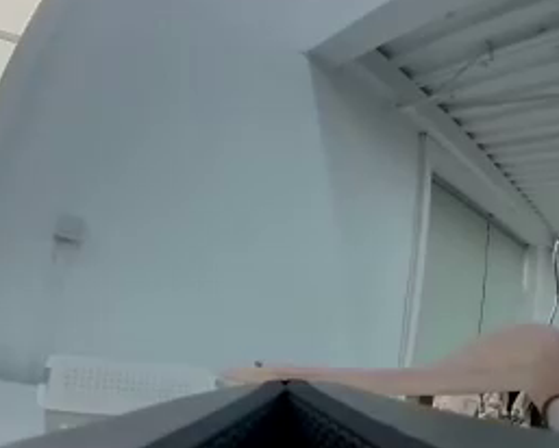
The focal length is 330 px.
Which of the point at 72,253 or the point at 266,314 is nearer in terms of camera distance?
the point at 72,253

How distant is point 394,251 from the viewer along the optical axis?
202.3cm

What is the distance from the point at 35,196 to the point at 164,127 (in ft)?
1.717

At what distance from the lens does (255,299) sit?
138.3cm

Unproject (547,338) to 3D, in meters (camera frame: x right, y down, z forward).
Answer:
(0.161, 0.069, 0.159)

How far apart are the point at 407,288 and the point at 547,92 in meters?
1.716

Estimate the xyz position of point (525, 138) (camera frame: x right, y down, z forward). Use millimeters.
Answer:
(2161, -762, 2435)

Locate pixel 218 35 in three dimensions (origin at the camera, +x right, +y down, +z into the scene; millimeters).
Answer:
(-278, -851, 1357)

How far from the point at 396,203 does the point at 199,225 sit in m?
1.355

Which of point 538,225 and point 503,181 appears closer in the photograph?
point 503,181

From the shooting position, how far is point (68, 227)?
38.44 inches

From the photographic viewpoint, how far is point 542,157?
2.636 meters

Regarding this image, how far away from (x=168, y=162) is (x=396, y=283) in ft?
5.096

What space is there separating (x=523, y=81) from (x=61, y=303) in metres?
2.791

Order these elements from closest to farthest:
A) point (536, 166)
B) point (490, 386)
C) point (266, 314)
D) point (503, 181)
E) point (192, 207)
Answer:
1. point (490, 386)
2. point (192, 207)
3. point (266, 314)
4. point (536, 166)
5. point (503, 181)

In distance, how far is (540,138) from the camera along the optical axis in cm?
235.4

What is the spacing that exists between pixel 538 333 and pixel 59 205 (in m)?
1.205

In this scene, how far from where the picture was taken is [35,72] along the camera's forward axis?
36.46 inches

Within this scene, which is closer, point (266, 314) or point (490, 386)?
point (490, 386)

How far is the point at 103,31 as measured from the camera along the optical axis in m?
1.067

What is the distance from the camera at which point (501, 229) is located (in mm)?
3872

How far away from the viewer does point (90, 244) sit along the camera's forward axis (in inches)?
40.39

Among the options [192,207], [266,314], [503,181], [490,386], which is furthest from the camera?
[503,181]
